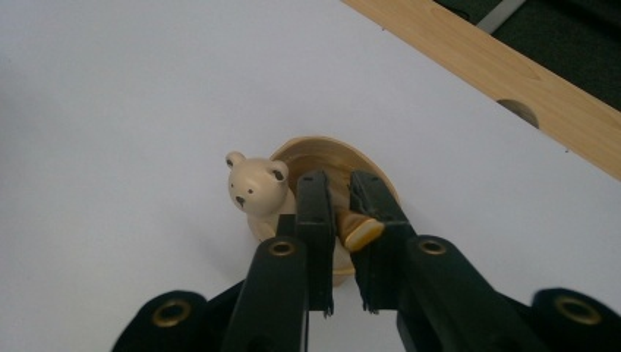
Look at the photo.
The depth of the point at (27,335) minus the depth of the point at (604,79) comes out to -1.007 meters.
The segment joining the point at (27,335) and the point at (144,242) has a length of 0.083 meters.
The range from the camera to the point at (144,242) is 0.225 meters.
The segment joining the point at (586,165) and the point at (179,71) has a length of 0.367 meters.
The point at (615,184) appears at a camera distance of 0.267 meters.
